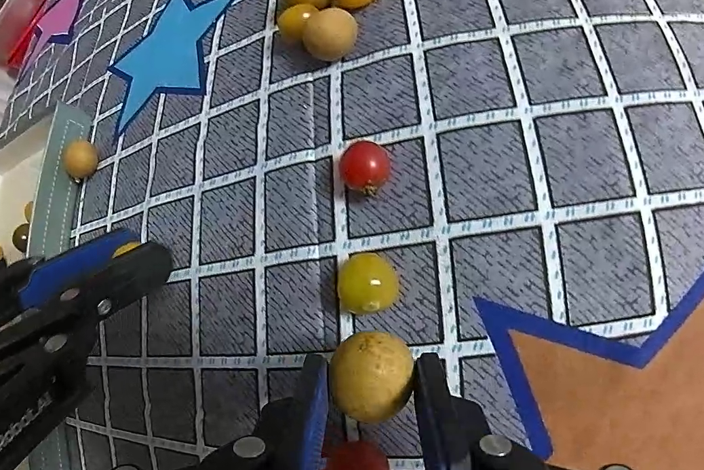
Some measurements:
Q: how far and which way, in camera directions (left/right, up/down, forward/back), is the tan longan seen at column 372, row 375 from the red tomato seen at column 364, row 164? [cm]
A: 0.3 to the right; 6.7 down; 4.1 back
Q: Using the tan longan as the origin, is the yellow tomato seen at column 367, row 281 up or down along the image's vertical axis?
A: up
